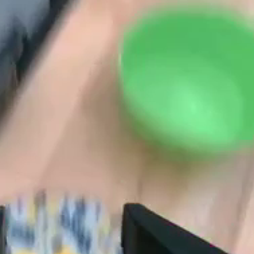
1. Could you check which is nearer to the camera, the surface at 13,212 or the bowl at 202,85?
The surface at 13,212
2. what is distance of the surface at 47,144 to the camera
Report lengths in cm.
32.2 cm
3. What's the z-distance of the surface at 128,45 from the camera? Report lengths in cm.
33.7 cm
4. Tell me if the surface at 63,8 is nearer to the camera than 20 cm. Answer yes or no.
No
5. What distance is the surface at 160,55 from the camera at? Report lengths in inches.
14.8 in
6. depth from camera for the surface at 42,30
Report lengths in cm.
37.6 cm
